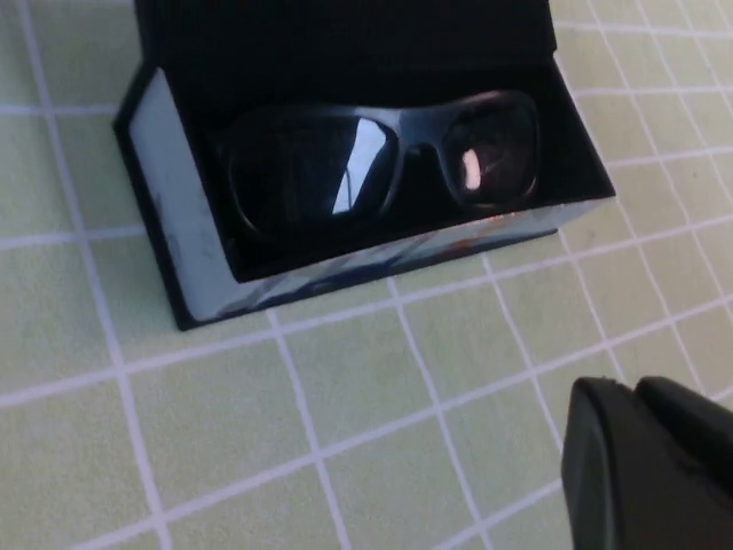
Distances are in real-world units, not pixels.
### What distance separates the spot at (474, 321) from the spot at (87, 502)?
15.2 cm

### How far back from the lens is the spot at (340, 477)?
22.4 cm

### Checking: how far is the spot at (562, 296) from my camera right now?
30.2 cm

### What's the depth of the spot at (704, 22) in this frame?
46.5 cm

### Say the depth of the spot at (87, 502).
19.0 cm

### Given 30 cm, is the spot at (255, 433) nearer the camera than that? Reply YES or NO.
YES

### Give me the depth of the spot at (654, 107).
39.4 cm

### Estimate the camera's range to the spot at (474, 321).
27.3 cm

